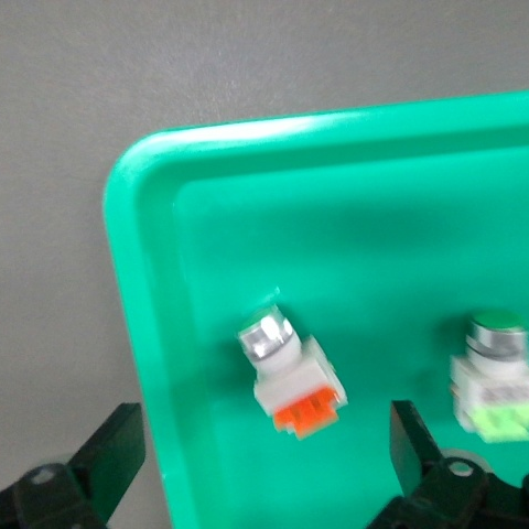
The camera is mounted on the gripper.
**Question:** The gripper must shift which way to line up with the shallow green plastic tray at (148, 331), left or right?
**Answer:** left

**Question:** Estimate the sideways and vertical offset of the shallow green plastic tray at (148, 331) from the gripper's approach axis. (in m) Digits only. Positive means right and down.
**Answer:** (-0.062, -0.028)

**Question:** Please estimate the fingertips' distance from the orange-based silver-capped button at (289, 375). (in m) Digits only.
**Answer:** 0.049

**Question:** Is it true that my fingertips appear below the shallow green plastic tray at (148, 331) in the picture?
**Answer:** yes

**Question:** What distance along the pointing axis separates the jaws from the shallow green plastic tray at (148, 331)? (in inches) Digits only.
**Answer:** 1.9

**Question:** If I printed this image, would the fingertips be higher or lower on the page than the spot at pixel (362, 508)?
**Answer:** higher

